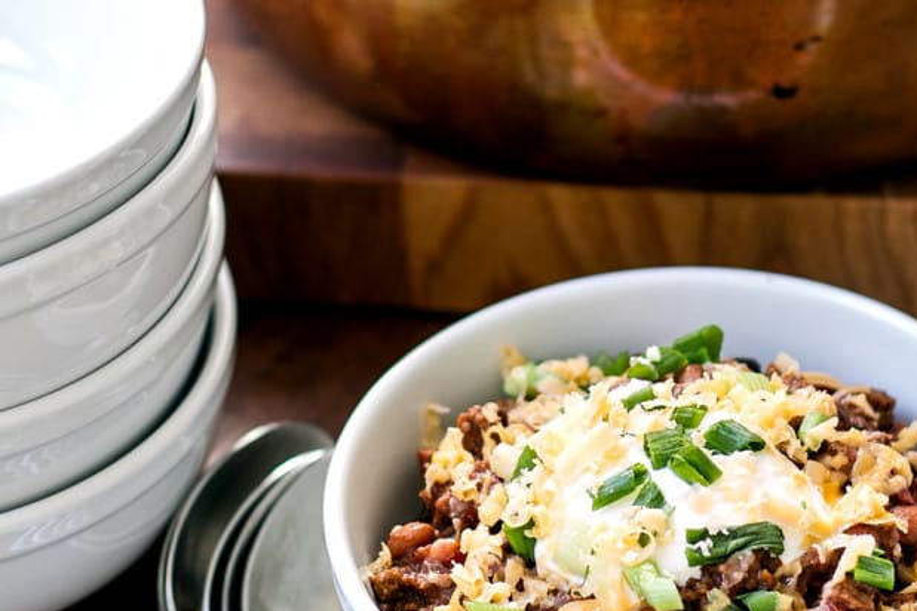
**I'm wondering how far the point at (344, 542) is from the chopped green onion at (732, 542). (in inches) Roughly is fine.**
About 3 inches.

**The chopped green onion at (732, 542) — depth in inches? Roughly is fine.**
About 22 inches.

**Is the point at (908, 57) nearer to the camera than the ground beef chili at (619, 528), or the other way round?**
The ground beef chili at (619, 528).

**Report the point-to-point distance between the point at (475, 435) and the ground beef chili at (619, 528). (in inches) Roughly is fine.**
About 2 inches.

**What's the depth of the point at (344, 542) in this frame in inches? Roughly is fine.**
About 23 inches.

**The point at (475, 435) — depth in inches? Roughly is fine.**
About 24 inches.

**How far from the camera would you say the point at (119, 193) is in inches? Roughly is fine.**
About 22 inches.

